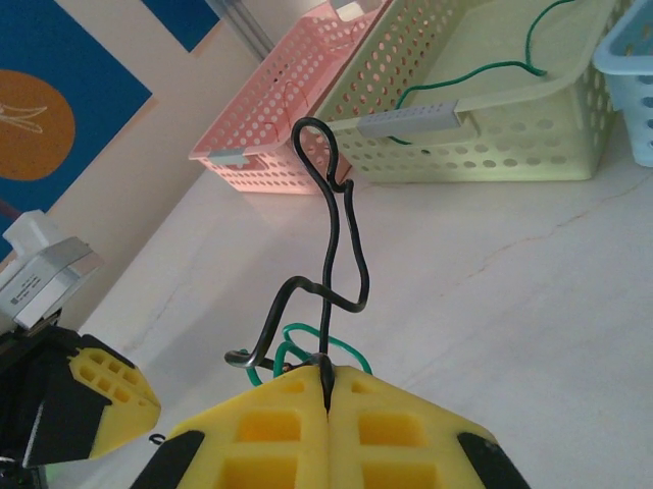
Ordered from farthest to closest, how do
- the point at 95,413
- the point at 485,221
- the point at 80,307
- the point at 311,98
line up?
1. the point at 80,307
2. the point at 311,98
3. the point at 485,221
4. the point at 95,413

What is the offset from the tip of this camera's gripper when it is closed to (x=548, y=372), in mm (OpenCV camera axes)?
(111, 31, 106)

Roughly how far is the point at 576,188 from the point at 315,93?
421 millimetres

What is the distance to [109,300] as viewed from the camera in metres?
0.61

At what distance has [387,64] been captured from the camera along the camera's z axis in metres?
0.40

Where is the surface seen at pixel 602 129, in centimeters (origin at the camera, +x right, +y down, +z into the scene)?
(16.9, -7.0, 24.1)

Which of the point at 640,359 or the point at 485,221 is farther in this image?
the point at 485,221

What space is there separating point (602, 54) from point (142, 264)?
1.993 feet

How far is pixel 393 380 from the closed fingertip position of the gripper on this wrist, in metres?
0.17

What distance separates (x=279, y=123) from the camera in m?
0.58

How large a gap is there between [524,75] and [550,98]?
6.16 inches

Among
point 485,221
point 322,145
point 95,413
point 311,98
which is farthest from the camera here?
point 311,98

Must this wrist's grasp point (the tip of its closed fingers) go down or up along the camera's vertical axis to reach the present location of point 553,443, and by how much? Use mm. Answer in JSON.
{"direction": "down", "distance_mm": 58}

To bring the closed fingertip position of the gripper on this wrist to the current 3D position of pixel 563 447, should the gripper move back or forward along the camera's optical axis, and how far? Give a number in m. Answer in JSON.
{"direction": "forward", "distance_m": 0.084}

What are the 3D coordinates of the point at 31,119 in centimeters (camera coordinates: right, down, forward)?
(-45.4, -19.3, 61.4)

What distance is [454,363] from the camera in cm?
23.2

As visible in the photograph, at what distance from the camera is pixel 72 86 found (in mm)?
641

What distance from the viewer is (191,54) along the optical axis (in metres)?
0.75

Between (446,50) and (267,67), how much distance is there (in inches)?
9.73

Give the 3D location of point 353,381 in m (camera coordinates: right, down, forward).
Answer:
(0.006, 0.028, 0.083)

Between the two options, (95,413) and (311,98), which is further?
(311,98)

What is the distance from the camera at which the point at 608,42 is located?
7.57 inches

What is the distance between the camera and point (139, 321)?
507 mm

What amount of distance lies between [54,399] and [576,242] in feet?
1.00

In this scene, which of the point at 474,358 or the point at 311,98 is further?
the point at 311,98

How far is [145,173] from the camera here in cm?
72.9

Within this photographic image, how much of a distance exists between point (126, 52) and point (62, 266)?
0.62 metres
